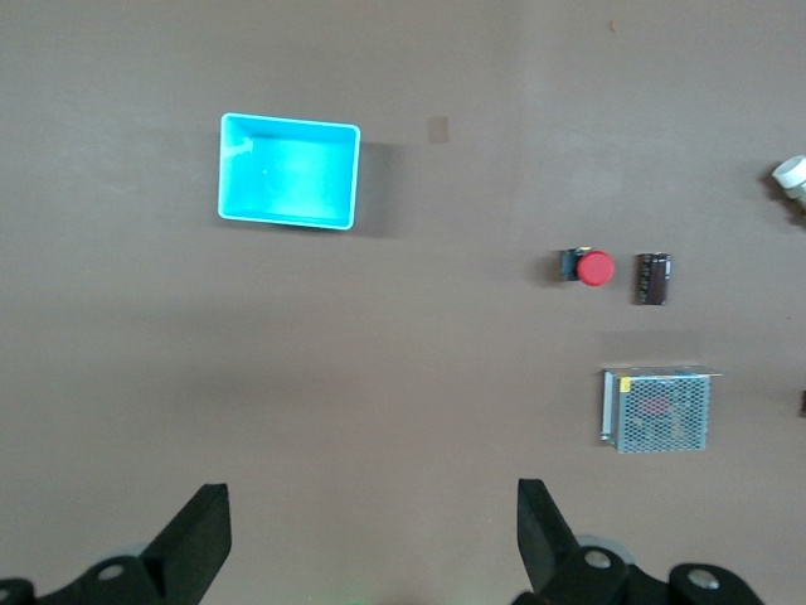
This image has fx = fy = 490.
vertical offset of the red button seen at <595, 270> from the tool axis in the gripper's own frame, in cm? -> up by 7.1cm
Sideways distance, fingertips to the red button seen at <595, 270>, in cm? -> right by 21.2cm
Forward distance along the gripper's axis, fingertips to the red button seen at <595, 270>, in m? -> 0.368m
